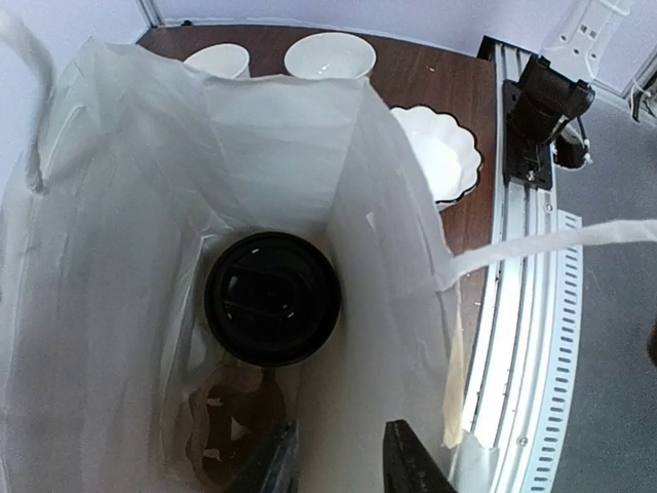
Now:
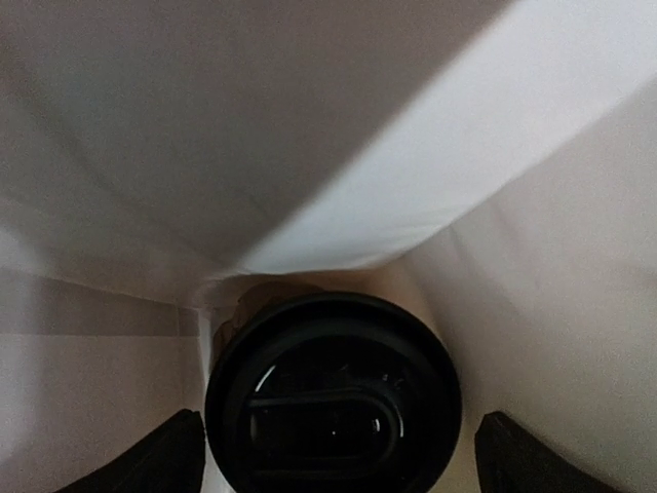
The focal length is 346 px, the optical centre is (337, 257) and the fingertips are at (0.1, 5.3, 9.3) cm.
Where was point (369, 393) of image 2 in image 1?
[290, 276]
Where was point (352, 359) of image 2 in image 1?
[287, 261]
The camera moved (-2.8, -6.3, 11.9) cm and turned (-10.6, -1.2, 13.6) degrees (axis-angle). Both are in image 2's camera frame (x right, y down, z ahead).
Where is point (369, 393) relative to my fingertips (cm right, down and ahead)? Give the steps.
Same point in image 1: (290, 276)
Lens distortion: small
With the camera's turn undone = (290, 276) rotated by (10.6, 1.2, -13.6) degrees = (295, 222)
Parallax in y = 222 - 393 = -171 px
Pixels from centre = 222 - 257 = -35 px
Depth = (focal length · move down - pixels from centre · move ahead) / parallax = (346 · (-6.3) - (-35) · 11.9) / (-171) = (-2179.8 - (-416.5)) / (-171) = -1763.3 / (-171) = 10.3 cm
Right of the camera ≈ 1.0 cm
Down from the camera ≈ 4.3 cm
Offset = (right, down, depth) - fingertips = (1.0, 4.3, 10.3) - (0.1, 5.3, 9.3) = (0.9, -1.0, 1.0) cm
Is that point where the fingertips would close? maybe
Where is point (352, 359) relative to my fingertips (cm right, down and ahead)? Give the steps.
Same point in image 1: (287, 261)
Lens distortion: small
With the camera's turn undone = (287, 261) rotated by (10.6, 1.2, -13.6) degrees = (289, 208)
Parallax in y = 208 - 359 = -151 px
Pixels from centre = 208 - 257 = -49 px
Depth = (focal length · move down - pixels from centre · move ahead) / parallax = (346 · (-6.3) - (-49) · 11.9) / (-151) = (-2179.8 - (-583.1)) / (-151) = -1596.7 / (-151) = 10.6 cm
Right of the camera = (x - centre x) · depth / focal length = (352 - 337) · 10.6 / 346 = 0.5 cm
Down from the camera = (y - centre y) · depth / focal length = (359 - 257) · 10.6 / 346 = 3.1 cm
Offset = (right, down, depth) - fingertips = (0.5, 3.1, 10.6) - (0.1, 5.3, 9.3) = (0.4, -2.2, 1.3) cm
Is that point where the fingertips would close? no
